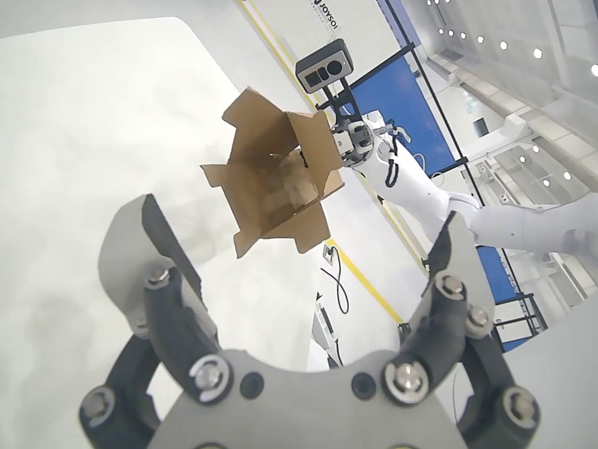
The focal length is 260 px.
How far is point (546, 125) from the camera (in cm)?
467.3
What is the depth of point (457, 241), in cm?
10.0
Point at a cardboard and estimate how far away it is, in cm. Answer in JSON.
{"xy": [284, 163], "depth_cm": 33.4}
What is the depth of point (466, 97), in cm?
559.1
